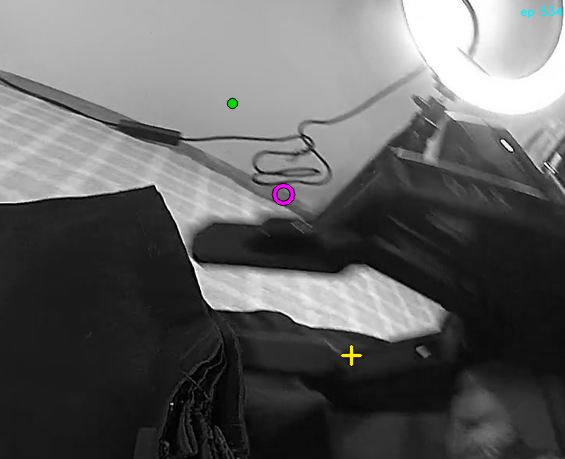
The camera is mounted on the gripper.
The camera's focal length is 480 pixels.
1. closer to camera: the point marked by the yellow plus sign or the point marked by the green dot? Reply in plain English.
The point marked by the yellow plus sign, I think.
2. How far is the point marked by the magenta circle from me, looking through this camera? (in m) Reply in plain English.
The camera is 0.567 m from the point marked by the magenta circle.
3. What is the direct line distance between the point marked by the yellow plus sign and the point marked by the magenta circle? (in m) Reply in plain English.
Around 0.357 m, point to point.
